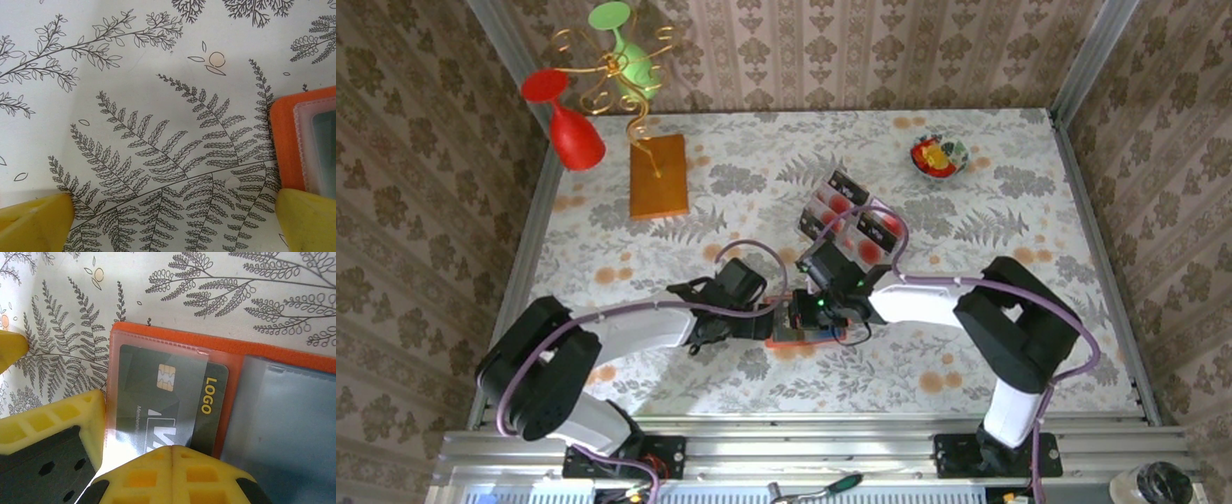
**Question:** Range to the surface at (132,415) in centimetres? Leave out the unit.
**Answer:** 10.5

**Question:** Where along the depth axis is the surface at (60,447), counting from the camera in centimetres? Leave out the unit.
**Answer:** 7.8

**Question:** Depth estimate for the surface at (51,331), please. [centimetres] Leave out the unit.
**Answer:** 14.7

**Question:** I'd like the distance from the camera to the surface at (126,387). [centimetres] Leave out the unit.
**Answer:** 10.5

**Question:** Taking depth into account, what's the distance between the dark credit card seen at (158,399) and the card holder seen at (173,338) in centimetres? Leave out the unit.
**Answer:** 2.9

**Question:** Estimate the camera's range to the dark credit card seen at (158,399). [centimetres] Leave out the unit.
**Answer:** 9.6

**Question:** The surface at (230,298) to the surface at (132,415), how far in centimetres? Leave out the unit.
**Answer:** 7.1

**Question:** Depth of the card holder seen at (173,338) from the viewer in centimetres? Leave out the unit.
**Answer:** 8.8

